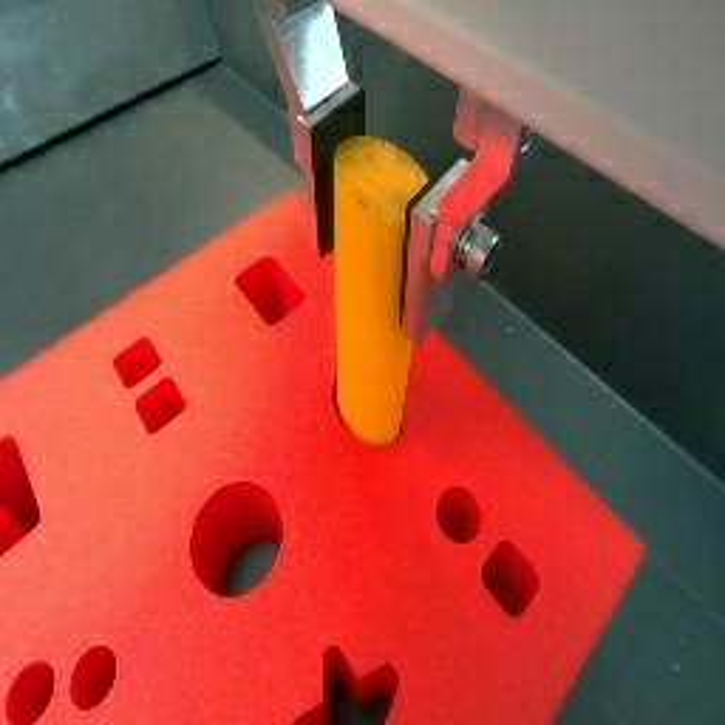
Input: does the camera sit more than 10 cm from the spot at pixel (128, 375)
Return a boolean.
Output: True
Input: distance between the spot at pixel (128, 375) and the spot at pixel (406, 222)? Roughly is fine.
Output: That's roughly 17 cm.
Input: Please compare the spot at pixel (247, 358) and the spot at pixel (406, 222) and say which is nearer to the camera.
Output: The spot at pixel (406, 222) is closer.
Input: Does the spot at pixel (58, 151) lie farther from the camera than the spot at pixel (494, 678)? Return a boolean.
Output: True
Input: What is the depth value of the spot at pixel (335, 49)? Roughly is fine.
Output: I'd say 13 cm.
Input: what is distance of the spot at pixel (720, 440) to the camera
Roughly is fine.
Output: 23 cm.
